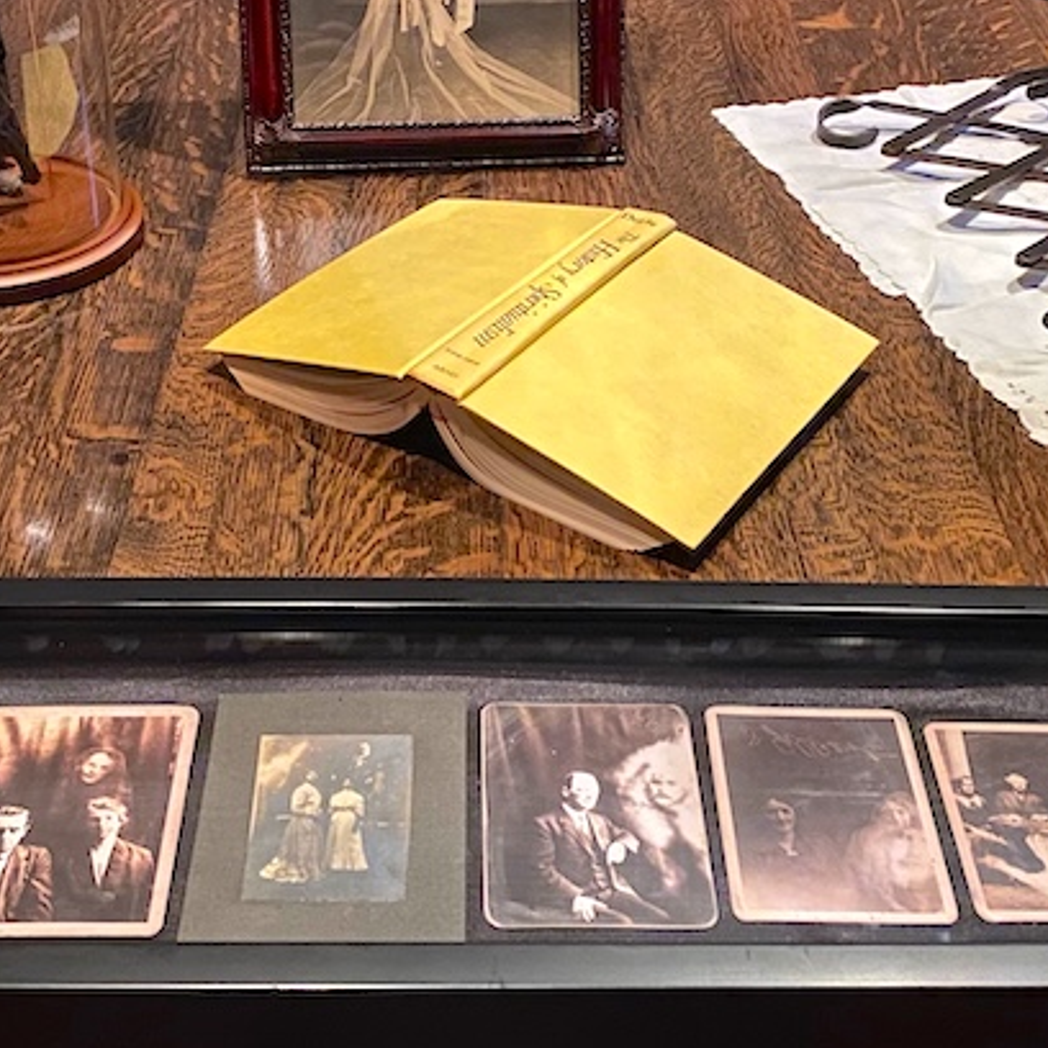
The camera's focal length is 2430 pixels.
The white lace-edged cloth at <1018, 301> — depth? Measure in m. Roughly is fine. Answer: 1.32 meters
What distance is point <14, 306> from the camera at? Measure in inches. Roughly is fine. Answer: 52 inches
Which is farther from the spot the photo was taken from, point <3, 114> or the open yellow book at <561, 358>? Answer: Point <3, 114>
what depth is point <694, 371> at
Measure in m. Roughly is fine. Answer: 1.21 meters
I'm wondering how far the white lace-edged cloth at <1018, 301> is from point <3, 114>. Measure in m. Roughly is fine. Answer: 0.57 meters
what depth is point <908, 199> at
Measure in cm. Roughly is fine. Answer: 143 centimeters
